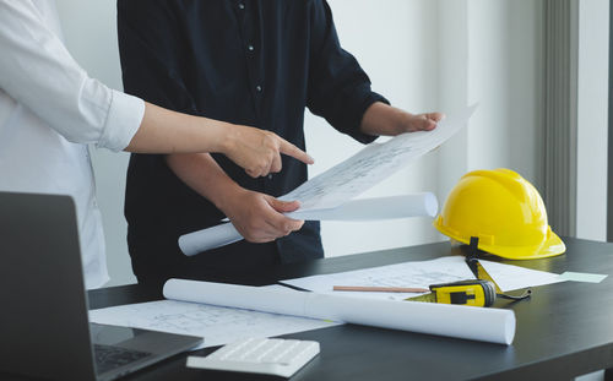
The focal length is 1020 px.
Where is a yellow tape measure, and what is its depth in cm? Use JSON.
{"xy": [461, 293], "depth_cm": 162.1}
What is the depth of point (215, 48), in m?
2.24
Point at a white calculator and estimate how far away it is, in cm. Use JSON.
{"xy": [260, 357], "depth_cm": 135.9}
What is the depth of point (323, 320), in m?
1.58
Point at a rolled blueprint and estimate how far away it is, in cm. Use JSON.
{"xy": [356, 309], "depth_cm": 153.3}
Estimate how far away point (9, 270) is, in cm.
128.4
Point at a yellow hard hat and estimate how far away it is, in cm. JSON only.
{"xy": [499, 216], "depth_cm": 214.1}
